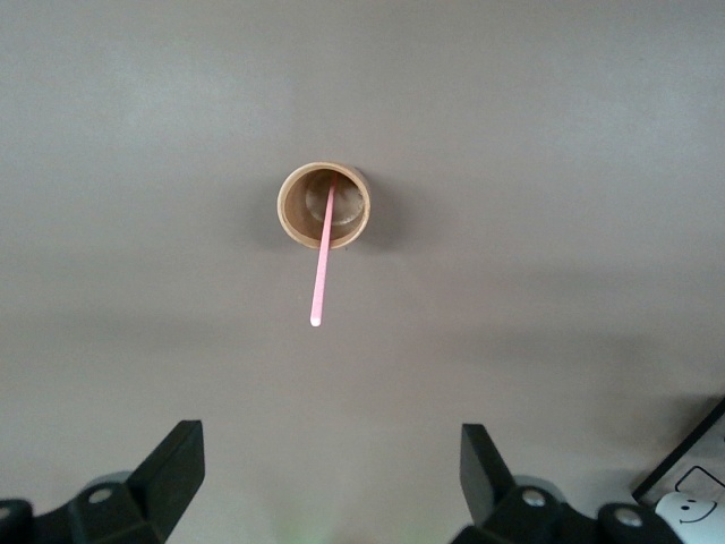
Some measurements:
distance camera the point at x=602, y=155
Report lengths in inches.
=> About 19.4 in from the camera.
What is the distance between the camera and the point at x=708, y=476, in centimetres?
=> Close to 57.7 cm.
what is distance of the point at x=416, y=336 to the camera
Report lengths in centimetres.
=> Around 55.4 cm.
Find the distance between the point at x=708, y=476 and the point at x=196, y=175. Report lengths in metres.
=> Roughly 0.763 m in a straight line.
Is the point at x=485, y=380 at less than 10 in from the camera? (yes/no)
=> no
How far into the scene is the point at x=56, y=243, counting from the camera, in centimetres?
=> It's roughly 54.3 cm from the lens.
